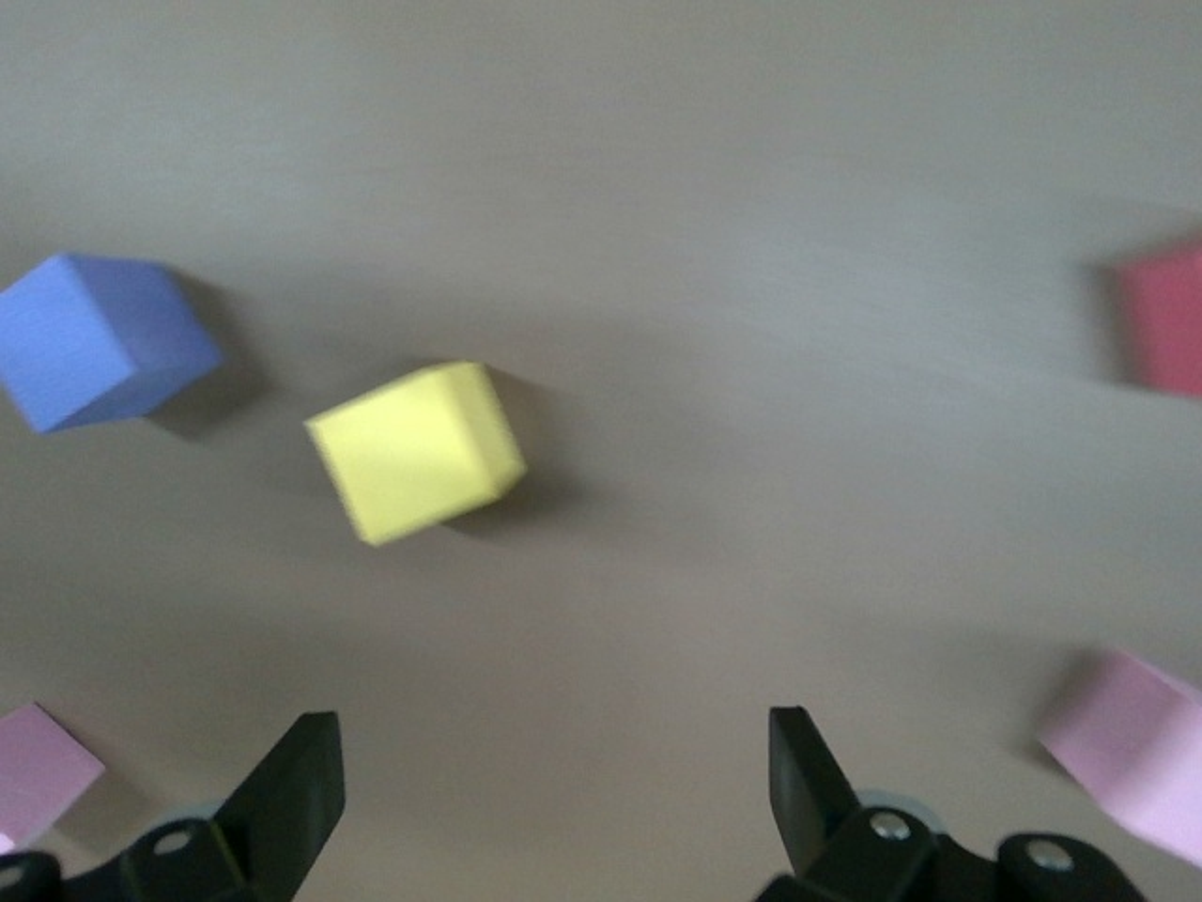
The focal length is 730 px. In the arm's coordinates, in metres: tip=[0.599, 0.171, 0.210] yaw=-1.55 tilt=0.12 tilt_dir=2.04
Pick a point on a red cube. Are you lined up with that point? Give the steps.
Red cube: pixel (1165, 318)
Going straight down, the gripper lands at: (625, 501)
Gap right in the picture ≈ 0.231 m
Gap up in the picture ≈ 0.088 m
Picture right, in the arm's axes = (cos(yaw), sin(yaw)) = (cos(-1.55), sin(-1.55)) = (0.021, -1.000)
Picture up, in the arm's axes = (-sin(yaw), cos(yaw)) = (1.000, 0.021)
Move = gap right · picture right + gap up · picture up = 0.231 · (0.021, -1.000) + 0.088 · (1.000, 0.021) = (0.093, -0.229) m
Goal = tip + move = (0.599, 0.171) + (0.093, -0.229) = (0.692, -0.058) m
Distance to move = √(0.093² + (-0.229)²) = 0.247 m
Lined up (within 0.02 m)? 0.247 ≥ 0.02, so no
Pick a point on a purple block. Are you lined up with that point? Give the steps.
Purple block: pixel (104, 337)
Going straight down, the gripper lands at: (625, 501)
Gap right in the picture ≈ -0.224 m
Gap up in the picture ≈ 0.087 m
Picture right, in the arm's axes = (cos(yaw), sin(yaw)) = (cos(-1.55), sin(-1.55)) = (0.021, -1.000)
Picture up, in the arm's axes = (-sin(yaw), cos(yaw)) = (1.000, 0.021)
Move = gap right · picture right + gap up · picture up = -0.224 · (0.021, -1.000) + 0.087 · (1.000, 0.021) = (0.082, 0.226) m
Goal = tip + move = (0.599, 0.171) + (0.082, 0.226) = (0.681, 0.397) m
Distance to move = √(0.082² + 0.226²) = 0.240 m
Lined up (within 0.02 m)? 0.240 ≥ 0.02, so no
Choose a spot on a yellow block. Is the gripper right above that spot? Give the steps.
Yellow block: pixel (412, 450)
Going straight down, the gripper lands at: (625, 501)
Gap right in the picture ≈ -0.088 m
Gap up in the picture ≈ 0.036 m
Picture right, in the arm's axes = (cos(yaw), sin(yaw)) = (cos(-1.55), sin(-1.55)) = (0.021, -1.000)
Picture up, in the arm's axes = (-sin(yaw), cos(yaw)) = (1.000, 0.021)
Move = gap right · picture right + gap up · picture up = -0.088 · (0.021, -1.000) + 0.036 · (1.000, 0.021) = (0.034, 0.089) m
Goal = tip + move = (0.599, 0.171) + (0.034, 0.089) = (0.633, 0.260) m
Distance to move = √(0.034² + 0.089²) = 0.095 m
Lined up (within 0.02 m)? 0.095 ≥ 0.02, so no
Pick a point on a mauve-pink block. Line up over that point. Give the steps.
Mauve-pink block: pixel (40, 771)
Going straight down, the gripper lands at: (625, 501)
Gap right in the picture ≈ -0.324 m
Gap up in the picture ≈ -0.150 m
Picture right, in the arm's axes = (cos(yaw), sin(yaw)) = (cos(-1.55), sin(-1.55)) = (0.021, -1.000)
Picture up, in the arm's axes = (-sin(yaw), cos(yaw)) = (1.000, 0.021)
Move = gap right · picture right + gap up · picture up = -0.324 · (0.021, -1.000) + (-0.150) · (1.000, 0.021) = (-0.157, 0.321) m
Goal = tip + move = (0.599, 0.171) + (-0.157, 0.321) = (0.442, 0.492) m
Distance to move = √((-0.157)² + 0.321²) = 0.357 m
Lined up to begin with (within 0.02 m)? 0.357 ≥ 0.02, so no
